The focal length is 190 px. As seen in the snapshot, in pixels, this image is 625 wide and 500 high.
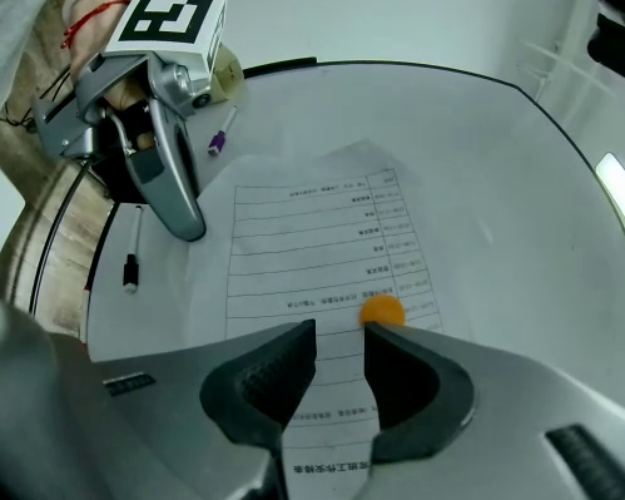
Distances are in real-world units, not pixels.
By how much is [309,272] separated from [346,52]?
48.9 cm

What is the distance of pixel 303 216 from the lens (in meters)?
0.16

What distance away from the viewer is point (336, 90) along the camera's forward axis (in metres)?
0.24

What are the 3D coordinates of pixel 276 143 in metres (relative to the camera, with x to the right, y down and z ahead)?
(-0.047, -0.127, 0.207)

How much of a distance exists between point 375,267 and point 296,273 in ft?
0.19

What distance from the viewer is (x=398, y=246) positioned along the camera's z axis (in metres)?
0.14

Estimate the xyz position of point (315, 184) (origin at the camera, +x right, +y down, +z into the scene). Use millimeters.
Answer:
(2, -61, 172)

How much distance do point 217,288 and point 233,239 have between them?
0.04m

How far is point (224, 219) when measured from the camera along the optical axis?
6.79 inches

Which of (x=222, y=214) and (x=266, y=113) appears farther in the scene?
(x=266, y=113)

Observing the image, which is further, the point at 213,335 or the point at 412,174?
the point at 412,174

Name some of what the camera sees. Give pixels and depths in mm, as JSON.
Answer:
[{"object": "magnet", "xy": [382, 311], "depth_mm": 120}, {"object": "sheet", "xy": [321, 256], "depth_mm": 145}]

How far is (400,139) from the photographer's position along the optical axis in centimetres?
18.2

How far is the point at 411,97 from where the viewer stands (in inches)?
8.57

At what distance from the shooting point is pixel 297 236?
0.506 ft

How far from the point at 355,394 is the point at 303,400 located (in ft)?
0.11

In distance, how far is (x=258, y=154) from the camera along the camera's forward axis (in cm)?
20.3

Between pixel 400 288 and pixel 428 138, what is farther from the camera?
pixel 428 138
